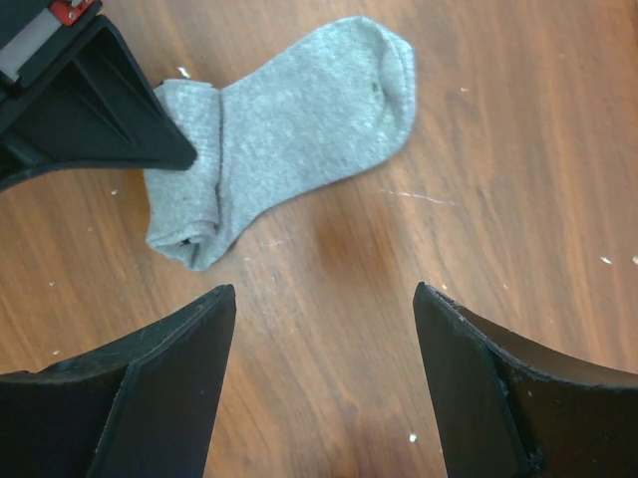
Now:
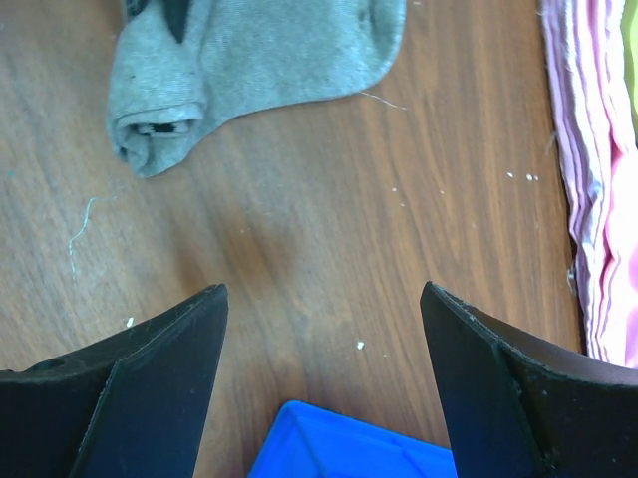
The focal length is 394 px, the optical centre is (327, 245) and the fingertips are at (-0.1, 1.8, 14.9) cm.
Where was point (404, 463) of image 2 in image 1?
out of view
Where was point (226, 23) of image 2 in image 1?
[248, 131]
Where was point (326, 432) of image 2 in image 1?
out of view
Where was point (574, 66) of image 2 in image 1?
out of view
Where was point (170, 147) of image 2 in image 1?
[213, 246]
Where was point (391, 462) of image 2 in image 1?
out of view
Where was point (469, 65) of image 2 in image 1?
[537, 142]
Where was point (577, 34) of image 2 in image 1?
out of view
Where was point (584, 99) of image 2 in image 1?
out of view
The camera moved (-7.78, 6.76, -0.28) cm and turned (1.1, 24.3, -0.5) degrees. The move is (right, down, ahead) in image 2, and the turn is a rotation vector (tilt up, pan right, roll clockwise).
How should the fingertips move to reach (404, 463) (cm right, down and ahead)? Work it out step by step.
Same point in image 1: out of view, so can't triangulate
Depth ~ 23.6 cm
Right of the camera ~ 4.7 cm
Down from the camera ~ 13.3 cm
Offset = (right, down, depth) - fingertips = (4.7, 13.3, 23.6) - (-0.1, 1.8, 14.9) = (4.8, 11.5, 8.7) cm
If I closed now, would that point be between the fingertips? no
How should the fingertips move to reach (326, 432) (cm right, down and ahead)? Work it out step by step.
Same point in image 1: out of view, so can't triangulate
Depth ~ 22.8 cm
Right of the camera ~ 0.0 cm
Down from the camera ~ 11.0 cm
Offset = (right, down, depth) - fingertips = (0.0, 11.0, 22.8) - (-0.1, 1.8, 14.9) = (0.1, 9.2, 7.9) cm
If I closed now, would that point be between the fingertips? no
